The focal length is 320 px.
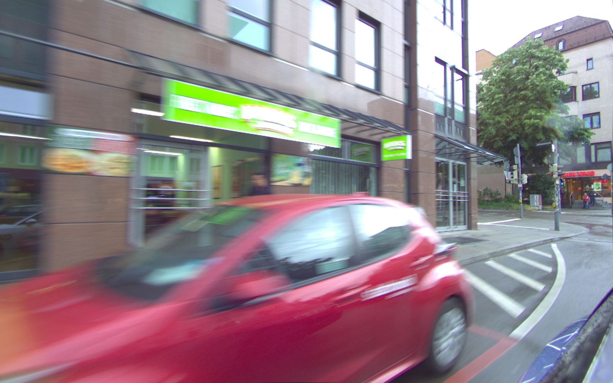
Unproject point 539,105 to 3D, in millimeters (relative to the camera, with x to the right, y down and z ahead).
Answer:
(21154, -7077, 28302)

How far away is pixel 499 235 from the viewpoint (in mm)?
10155

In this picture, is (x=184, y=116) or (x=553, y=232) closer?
(x=184, y=116)

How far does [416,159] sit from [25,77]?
30.7 ft

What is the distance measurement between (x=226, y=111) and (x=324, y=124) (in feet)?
7.07

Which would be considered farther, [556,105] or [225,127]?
[556,105]

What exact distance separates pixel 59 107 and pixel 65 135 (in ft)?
1.23

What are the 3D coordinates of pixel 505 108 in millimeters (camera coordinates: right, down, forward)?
(18947, -7154, 29619)

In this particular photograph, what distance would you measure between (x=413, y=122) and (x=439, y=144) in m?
1.61

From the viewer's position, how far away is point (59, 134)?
14.3 ft

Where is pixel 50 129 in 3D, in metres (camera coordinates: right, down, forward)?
(-3.53, -0.79, 4.43)

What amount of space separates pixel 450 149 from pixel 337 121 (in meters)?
6.35

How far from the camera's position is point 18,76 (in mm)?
4407

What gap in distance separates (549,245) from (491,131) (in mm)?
22565

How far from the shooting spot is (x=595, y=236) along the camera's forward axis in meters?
11.9

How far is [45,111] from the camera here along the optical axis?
4458 mm

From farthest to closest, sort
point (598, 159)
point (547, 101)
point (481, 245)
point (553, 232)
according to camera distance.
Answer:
point (598, 159) → point (547, 101) → point (553, 232) → point (481, 245)

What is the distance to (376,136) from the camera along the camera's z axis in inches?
339

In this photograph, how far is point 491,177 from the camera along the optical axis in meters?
40.0

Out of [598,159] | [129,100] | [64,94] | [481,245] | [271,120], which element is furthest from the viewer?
[598,159]

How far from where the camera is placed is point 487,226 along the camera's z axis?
1392 centimetres

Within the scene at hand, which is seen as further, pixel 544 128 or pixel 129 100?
pixel 544 128

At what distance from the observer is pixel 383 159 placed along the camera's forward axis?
8.79m
